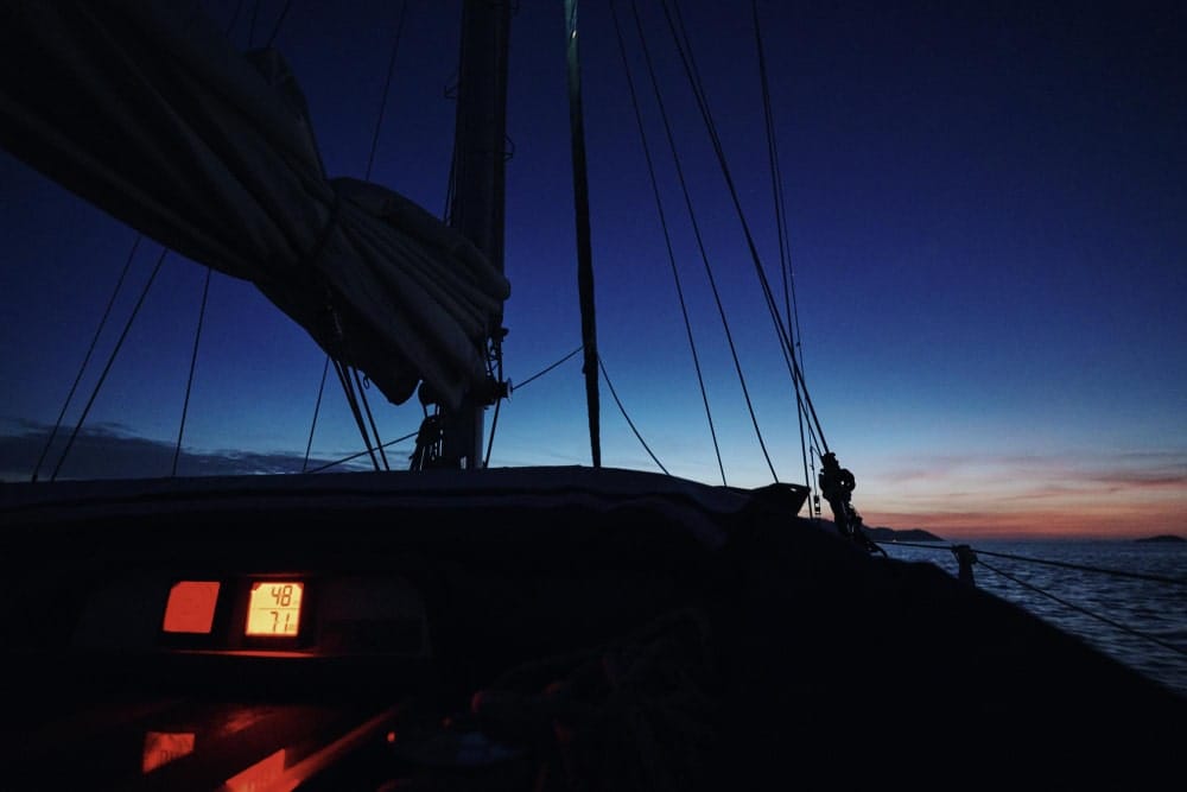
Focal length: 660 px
Relative to the camera, the backlit instrument panel at x=258, y=614 sits at a depth of 928 mm.
The nearer to the camera, of point x=247, y=517 and point x=100, y=1, is point x=247, y=517.
From where the picture was taken, point x=150, y=51 is about 1204 mm away.
Point x=609, y=512 and the backlit instrument panel at x=258, y=614 are 514 mm apart.
Point x=609, y=512 is at a depth of 897 mm.
The 3D distance between point x=247, y=517 and point x=150, y=51 comes to 892 mm.
